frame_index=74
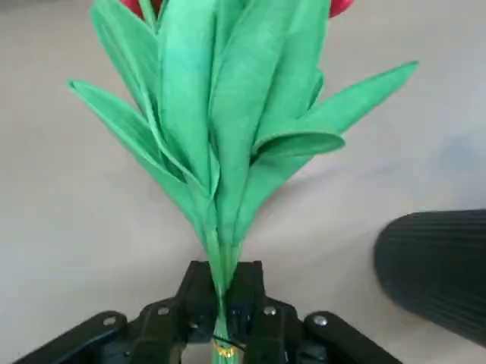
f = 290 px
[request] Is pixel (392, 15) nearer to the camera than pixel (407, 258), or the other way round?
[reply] pixel (407, 258)
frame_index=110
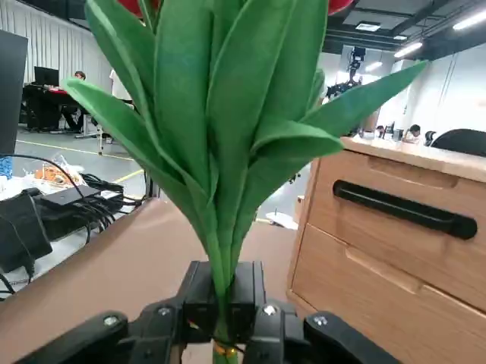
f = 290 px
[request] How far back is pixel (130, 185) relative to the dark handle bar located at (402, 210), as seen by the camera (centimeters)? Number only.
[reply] 302.6
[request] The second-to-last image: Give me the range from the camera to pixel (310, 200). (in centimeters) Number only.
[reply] 28.4
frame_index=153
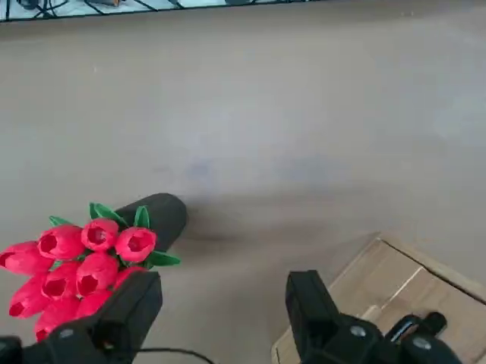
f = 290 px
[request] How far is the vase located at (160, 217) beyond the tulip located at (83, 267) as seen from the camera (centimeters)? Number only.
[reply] 17.6
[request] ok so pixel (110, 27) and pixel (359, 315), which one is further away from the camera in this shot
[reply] pixel (110, 27)
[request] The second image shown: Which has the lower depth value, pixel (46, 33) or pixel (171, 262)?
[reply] pixel (171, 262)
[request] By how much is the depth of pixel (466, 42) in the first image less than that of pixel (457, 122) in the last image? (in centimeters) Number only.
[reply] 25.6
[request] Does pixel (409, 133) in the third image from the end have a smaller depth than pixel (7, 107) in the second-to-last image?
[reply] yes
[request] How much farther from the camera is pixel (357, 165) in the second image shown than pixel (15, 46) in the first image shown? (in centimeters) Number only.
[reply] 17.2
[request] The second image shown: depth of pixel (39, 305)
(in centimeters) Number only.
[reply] 47.0
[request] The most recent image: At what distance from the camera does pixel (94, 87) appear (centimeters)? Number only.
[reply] 57.0
